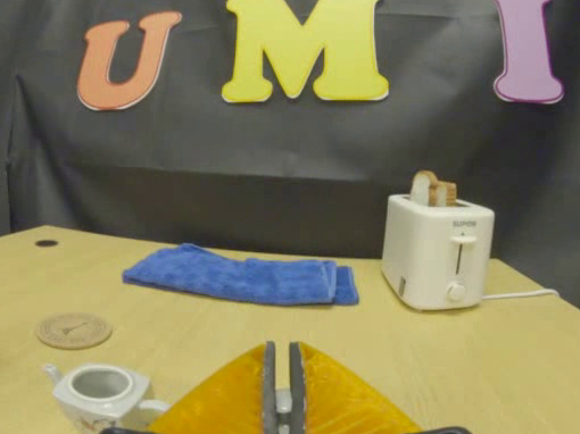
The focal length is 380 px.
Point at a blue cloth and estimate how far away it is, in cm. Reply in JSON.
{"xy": [183, 268], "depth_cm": 60.1}
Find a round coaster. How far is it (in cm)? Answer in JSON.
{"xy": [72, 331], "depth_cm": 37.7}
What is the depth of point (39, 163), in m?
0.893
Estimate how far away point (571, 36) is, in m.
0.503
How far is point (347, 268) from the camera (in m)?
0.629
